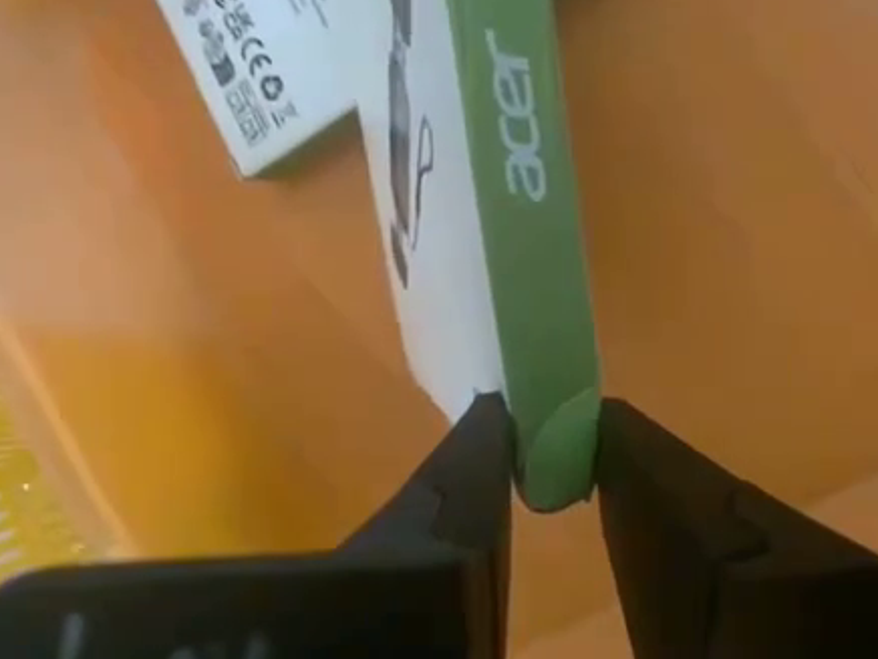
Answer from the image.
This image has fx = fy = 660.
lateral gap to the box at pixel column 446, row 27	0.017m to the left
